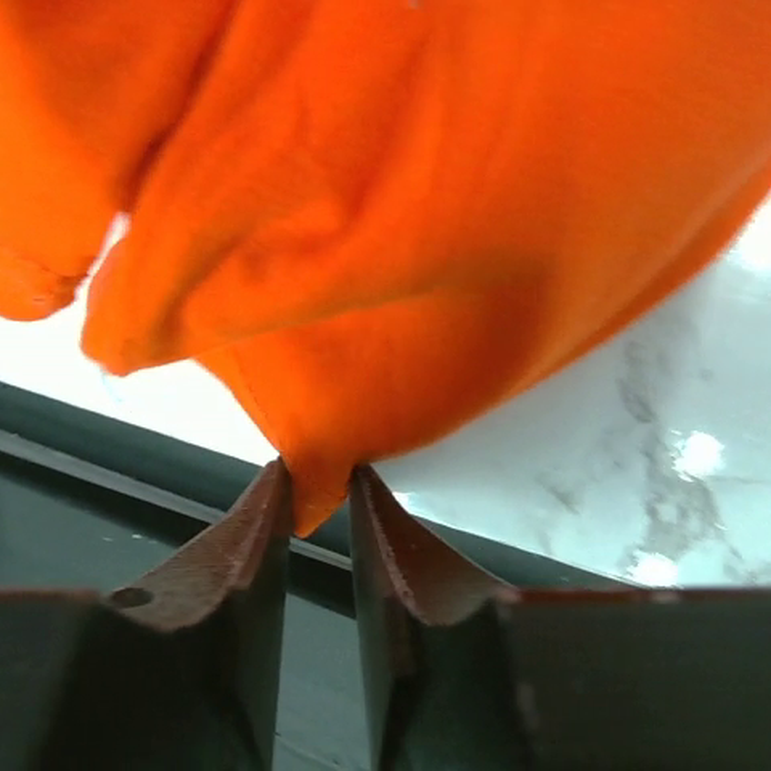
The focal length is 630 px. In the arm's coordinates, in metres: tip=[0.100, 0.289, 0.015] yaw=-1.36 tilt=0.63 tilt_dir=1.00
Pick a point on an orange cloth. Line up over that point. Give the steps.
Orange cloth: at (400, 204)
Where the gripper would land: (319, 474)
Error right in the image: about 0.020 m
Error up in the image: about 0.064 m
Image right, in the arm's axes = (cos(yaw), sin(yaw)) = (cos(-1.36), sin(-1.36)) = (0.209, -0.978)
Image up, in the arm's axes = (-sin(yaw), cos(yaw)) = (0.978, 0.209)
Move = error right * image right + error up * image up = 0.020 * (0.209, -0.978) + 0.064 * (0.978, 0.209) = (0.067, -0.006) m
New position = tip + move = (0.100, 0.289) + (0.067, -0.006) = (0.167, 0.283) m
Length of the move = sqrt(0.067^2 + (-0.006)^2) = 0.067 m
Lined up before the move (within 0.02 m)? 0.067 >= 0.02, so no
